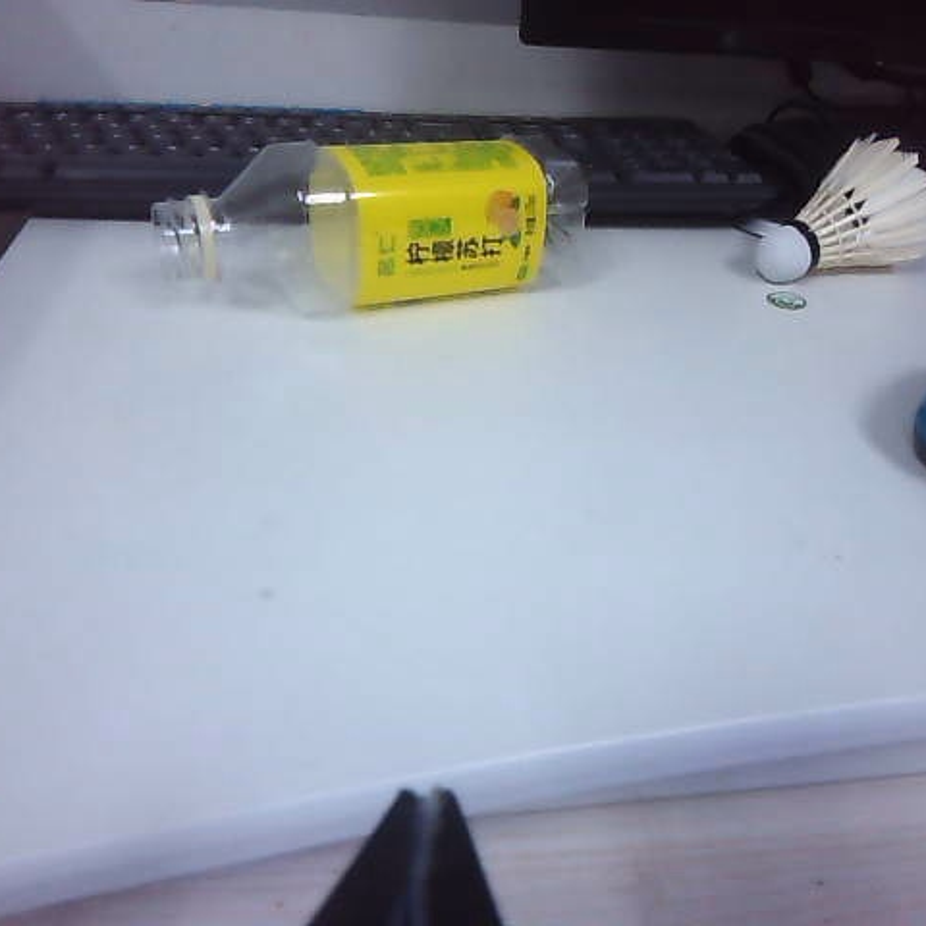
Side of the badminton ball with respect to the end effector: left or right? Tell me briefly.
Going by the photo, right.

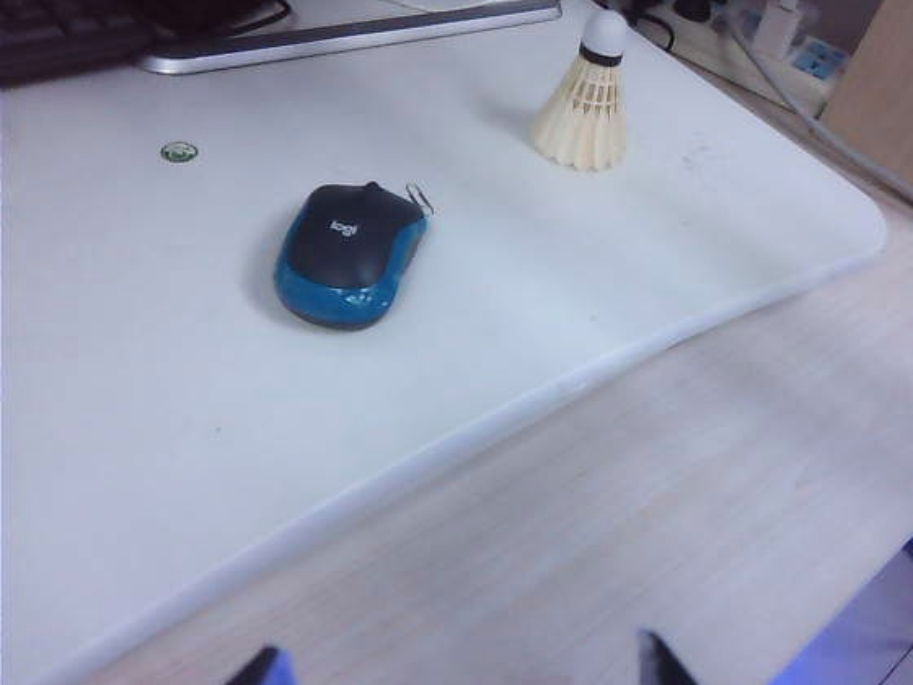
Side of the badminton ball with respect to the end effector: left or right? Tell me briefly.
Going by the photo, right.

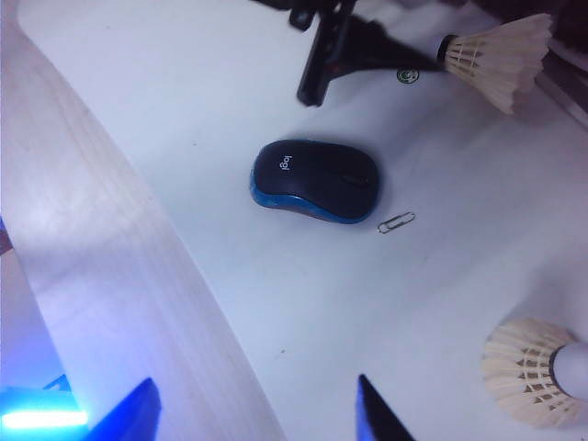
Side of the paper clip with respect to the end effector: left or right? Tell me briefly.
Going by the photo, right.

